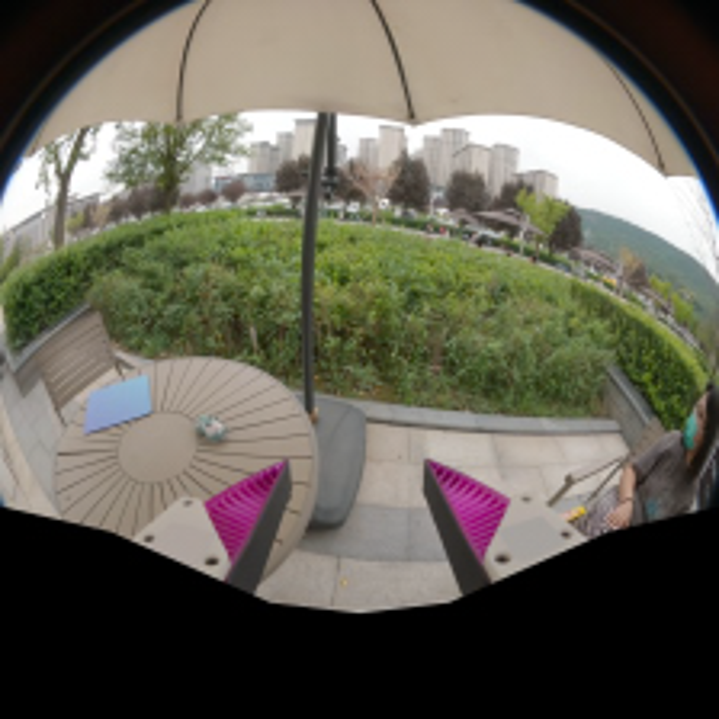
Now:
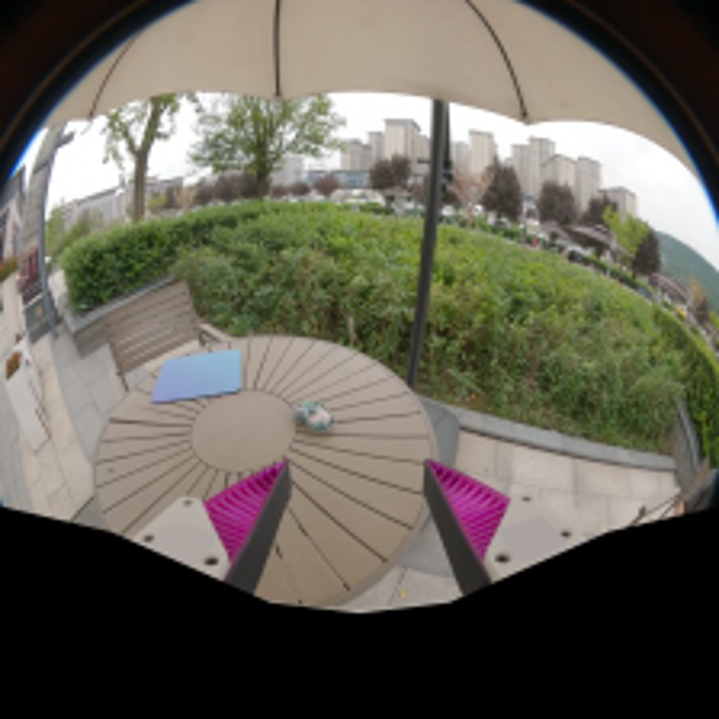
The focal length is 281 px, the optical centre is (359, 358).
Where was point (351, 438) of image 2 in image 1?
[243, 443]
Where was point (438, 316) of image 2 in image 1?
[332, 317]
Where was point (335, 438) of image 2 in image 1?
[230, 444]
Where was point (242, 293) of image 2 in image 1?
[151, 314]
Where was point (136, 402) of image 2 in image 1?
[74, 435]
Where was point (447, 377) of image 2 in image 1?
[348, 373]
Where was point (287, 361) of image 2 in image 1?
[187, 381]
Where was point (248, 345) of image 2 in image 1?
[155, 369]
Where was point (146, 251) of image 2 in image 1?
[65, 280]
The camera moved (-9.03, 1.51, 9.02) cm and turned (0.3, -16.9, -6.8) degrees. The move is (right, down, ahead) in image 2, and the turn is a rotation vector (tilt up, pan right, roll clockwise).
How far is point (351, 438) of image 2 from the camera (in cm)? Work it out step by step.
Match in image 1: (243, 443)
Lens distortion: too large to triangulate
Depth by eye: about 55.4 cm
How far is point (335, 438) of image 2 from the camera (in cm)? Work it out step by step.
Match in image 1: (230, 444)
Lens distortion: too large to triangulate
Depth by eye: about 55.2 cm
